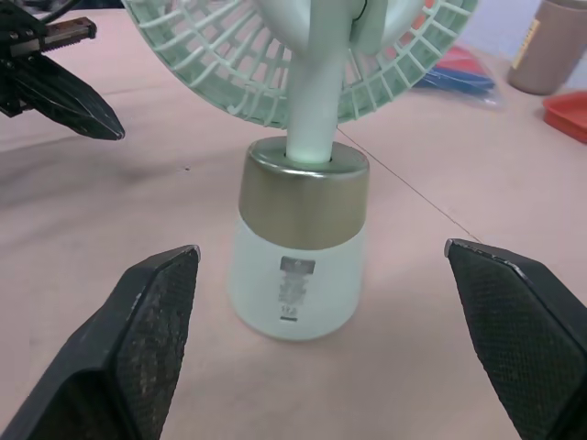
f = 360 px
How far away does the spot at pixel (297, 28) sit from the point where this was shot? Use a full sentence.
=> From the lens, the spot at pixel (297, 28) is about 10.0 centimeters away.
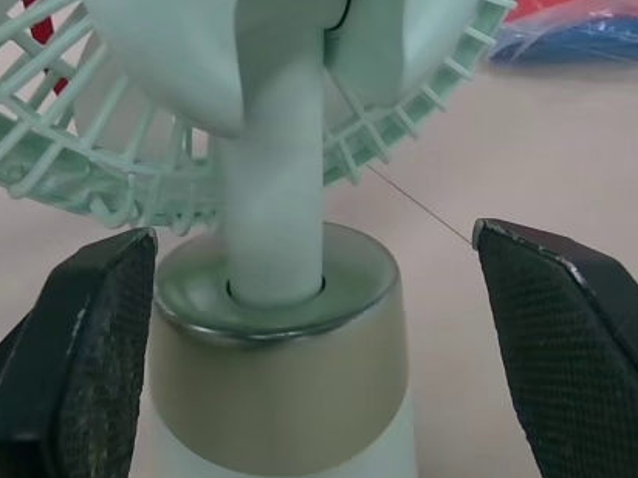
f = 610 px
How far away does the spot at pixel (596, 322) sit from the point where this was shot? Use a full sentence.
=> From the lens, the spot at pixel (596, 322) is about 7.0 centimeters away.
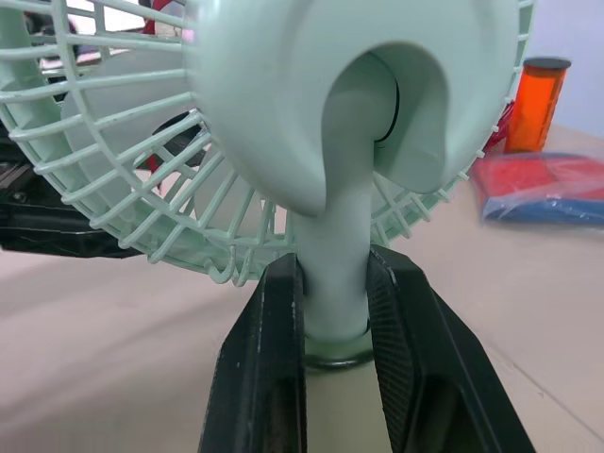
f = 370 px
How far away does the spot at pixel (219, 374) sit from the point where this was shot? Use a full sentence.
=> From the lens, the spot at pixel (219, 374) is about 6.2 centimeters away.
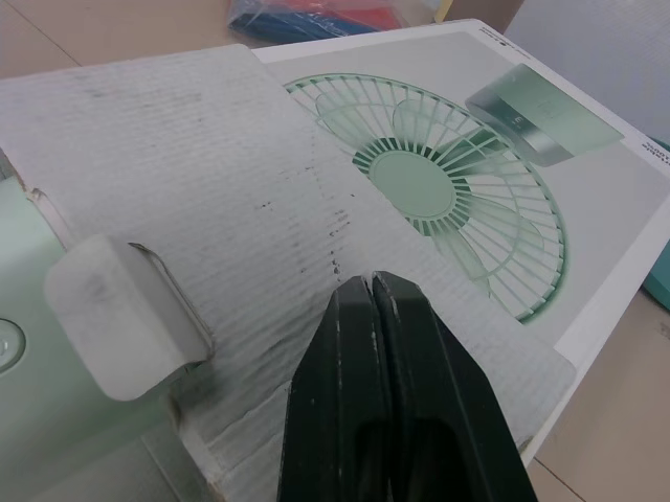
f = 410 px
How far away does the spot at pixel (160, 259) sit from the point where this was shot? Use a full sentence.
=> From the lens, the spot at pixel (160, 259) is about 8.8 centimeters away.
